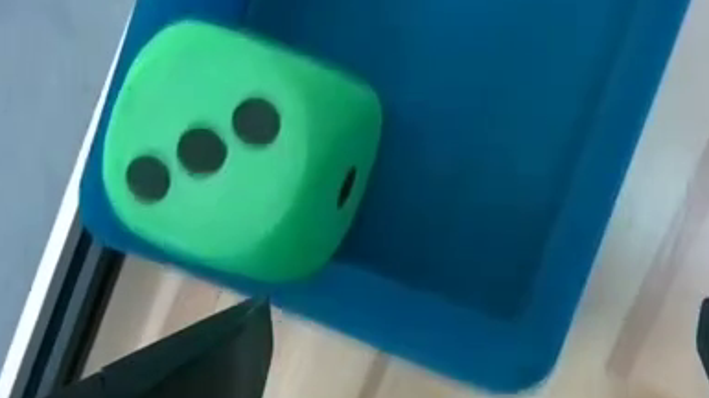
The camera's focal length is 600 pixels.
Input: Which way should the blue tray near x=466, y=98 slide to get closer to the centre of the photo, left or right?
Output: left
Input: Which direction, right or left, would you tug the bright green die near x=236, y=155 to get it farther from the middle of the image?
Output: left
